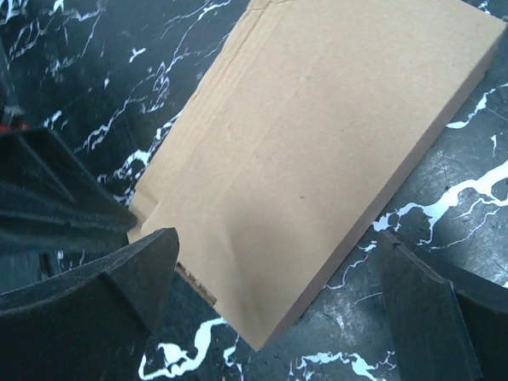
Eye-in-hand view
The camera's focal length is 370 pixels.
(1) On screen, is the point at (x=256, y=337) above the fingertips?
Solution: no
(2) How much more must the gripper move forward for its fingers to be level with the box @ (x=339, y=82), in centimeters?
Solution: 6.7 cm
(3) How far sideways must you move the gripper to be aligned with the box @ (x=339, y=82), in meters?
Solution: right: 0.030 m
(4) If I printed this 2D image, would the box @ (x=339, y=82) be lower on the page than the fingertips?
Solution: no
